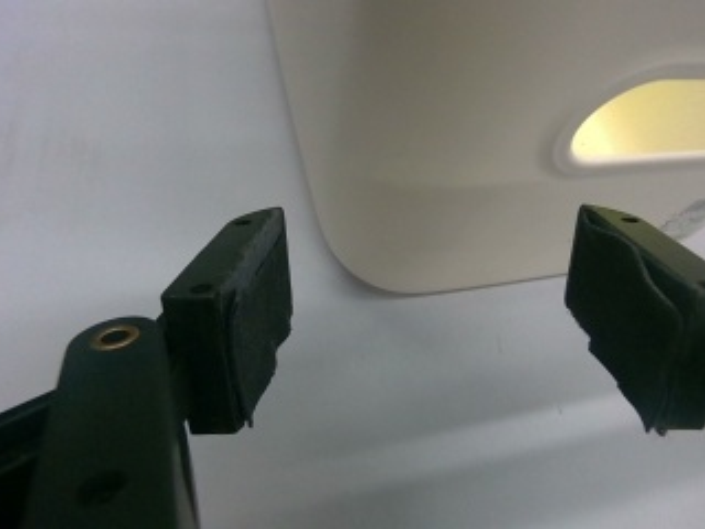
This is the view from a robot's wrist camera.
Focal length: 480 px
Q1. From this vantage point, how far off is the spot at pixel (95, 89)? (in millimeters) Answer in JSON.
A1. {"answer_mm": 218}

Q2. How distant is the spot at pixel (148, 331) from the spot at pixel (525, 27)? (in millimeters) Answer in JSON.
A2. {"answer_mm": 80}

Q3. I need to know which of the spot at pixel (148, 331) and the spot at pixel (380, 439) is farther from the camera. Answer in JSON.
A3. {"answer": "spot at pixel (380, 439)"}

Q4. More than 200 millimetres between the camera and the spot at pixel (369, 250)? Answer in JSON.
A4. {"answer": false}

